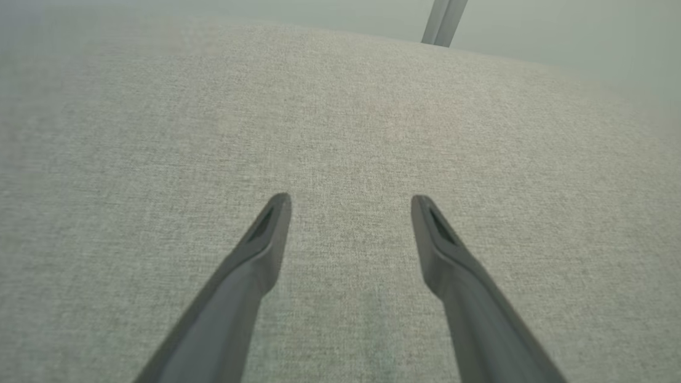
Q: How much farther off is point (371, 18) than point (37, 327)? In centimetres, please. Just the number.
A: 51.9
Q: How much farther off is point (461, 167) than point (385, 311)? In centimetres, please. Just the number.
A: 6.6
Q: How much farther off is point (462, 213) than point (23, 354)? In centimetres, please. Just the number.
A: 7.4
